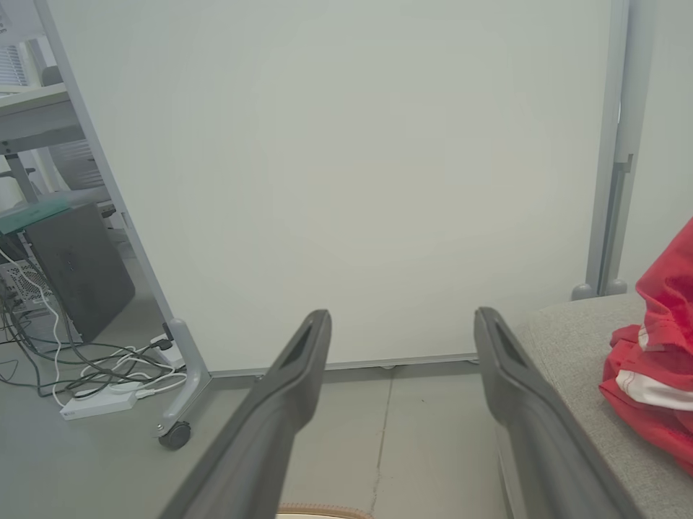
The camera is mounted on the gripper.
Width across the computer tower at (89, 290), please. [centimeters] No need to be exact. Roughly 50cm
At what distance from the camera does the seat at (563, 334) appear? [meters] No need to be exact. Roughly 0.43m
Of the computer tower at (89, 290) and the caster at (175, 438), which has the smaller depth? The caster
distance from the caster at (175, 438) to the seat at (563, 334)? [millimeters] Roughly 842mm
